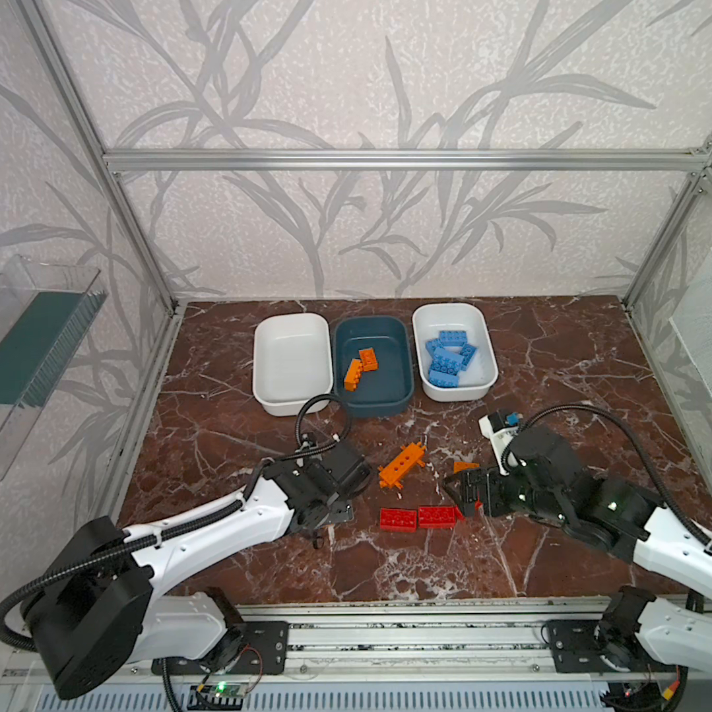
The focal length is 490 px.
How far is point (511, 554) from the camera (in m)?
0.845
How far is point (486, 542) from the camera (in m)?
0.857
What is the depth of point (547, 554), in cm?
84.6
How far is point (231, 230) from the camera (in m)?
1.108
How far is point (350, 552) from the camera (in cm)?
84.7
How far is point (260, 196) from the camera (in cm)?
104.9
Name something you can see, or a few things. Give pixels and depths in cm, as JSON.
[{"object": "blue lego brick", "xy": [436, 349], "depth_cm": 108.1}, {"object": "blue lego brick", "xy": [466, 350], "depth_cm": 110.4}, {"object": "orange lego brick", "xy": [353, 374], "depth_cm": 105.1}, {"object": "blue lego brick held", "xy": [454, 338], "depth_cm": 113.1}, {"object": "teal plastic bin", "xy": [380, 392], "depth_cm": 107.6}, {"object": "long orange lego brick", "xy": [409, 456], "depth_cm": 94.3}]
